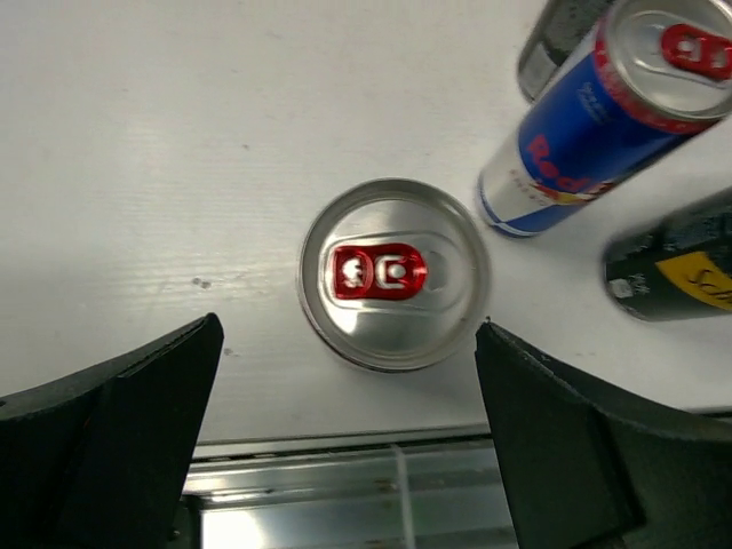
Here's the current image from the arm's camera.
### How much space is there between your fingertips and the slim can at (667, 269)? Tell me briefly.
Close to 0.162 metres.

